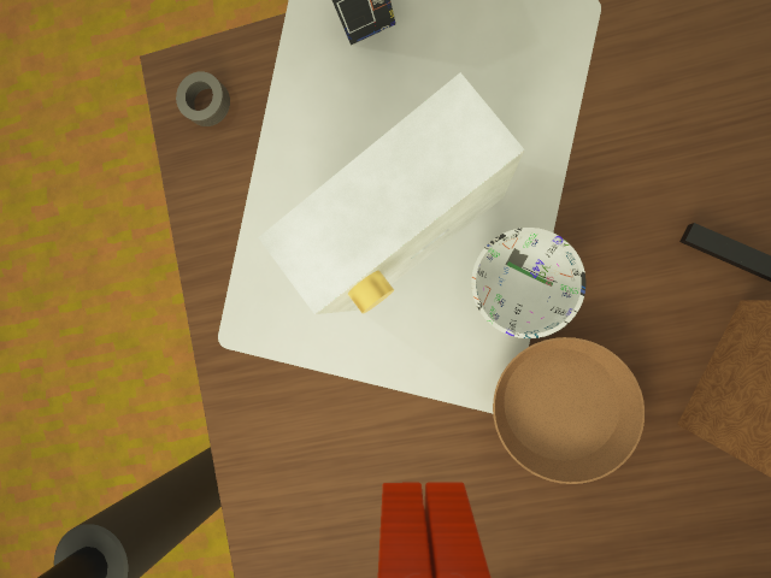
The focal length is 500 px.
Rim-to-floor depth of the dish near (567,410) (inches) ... 1.1
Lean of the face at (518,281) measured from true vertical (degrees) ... 90
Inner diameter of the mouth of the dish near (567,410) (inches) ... 5.2
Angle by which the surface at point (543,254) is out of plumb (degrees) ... 37
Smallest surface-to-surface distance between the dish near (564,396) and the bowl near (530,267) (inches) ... 0.3
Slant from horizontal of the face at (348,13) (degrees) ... 90
